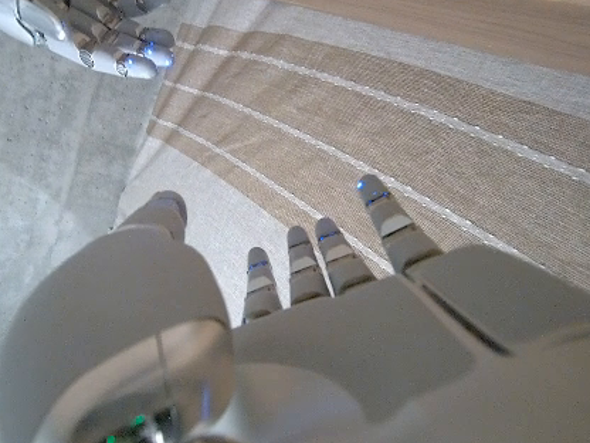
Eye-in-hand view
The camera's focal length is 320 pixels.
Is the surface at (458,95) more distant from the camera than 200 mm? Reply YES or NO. YES
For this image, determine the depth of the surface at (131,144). 1021 mm
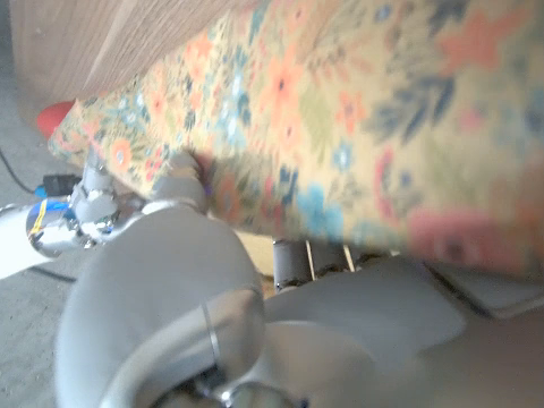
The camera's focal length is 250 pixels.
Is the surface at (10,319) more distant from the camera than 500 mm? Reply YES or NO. YES
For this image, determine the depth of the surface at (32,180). 820 mm
